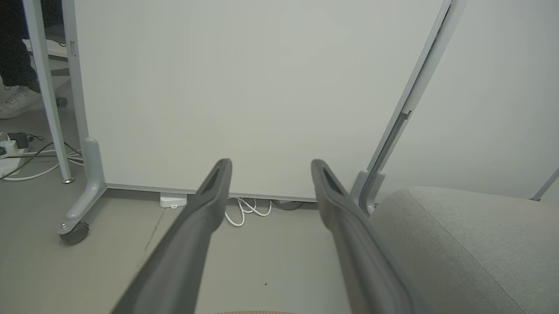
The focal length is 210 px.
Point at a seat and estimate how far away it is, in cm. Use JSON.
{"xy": [472, 241], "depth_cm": 41.9}
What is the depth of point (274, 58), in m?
0.614
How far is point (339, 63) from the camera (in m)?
0.650
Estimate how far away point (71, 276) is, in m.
0.507
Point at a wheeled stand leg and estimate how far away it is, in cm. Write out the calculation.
Location: (72, 230)
Edges: (71, 244), (99, 150)
Span in the image = √((99 − 71)² + (244 − 150)²) = 98 px
True span ≈ 28.1 cm
Depth = focal length × true span / span in the image = 210 × 28.1 / 98 = 60.2 cm
